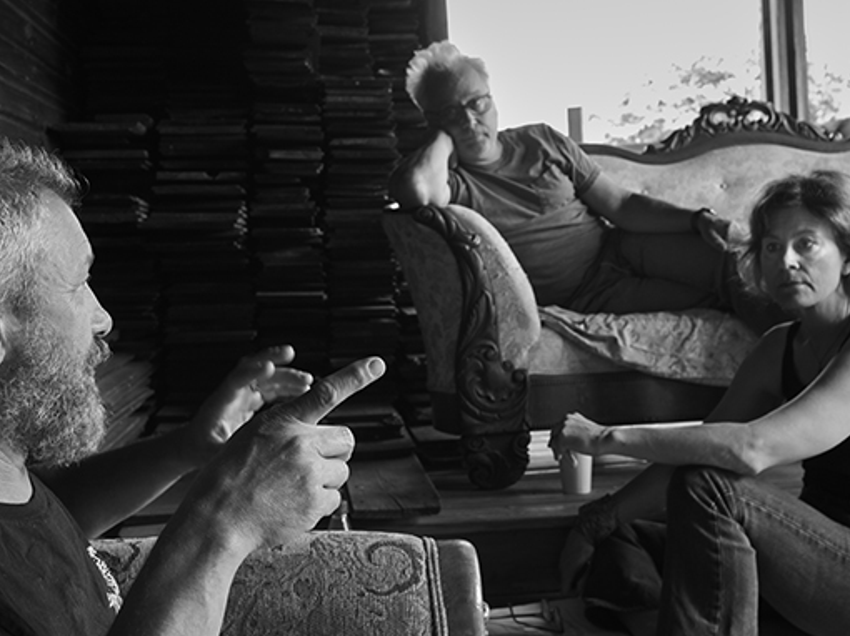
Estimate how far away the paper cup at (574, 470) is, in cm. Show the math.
Edge pixels: (575, 452), (575, 495)
Physical span ≈ 13.9 cm
Span in the image = 495 − 452 = 43 px
Focal length ≈ 1070 px
Distance from the camera = focal length × physical span ÷ span in the image = 1070 × 13.9 ÷ 43 = 345.9 cm
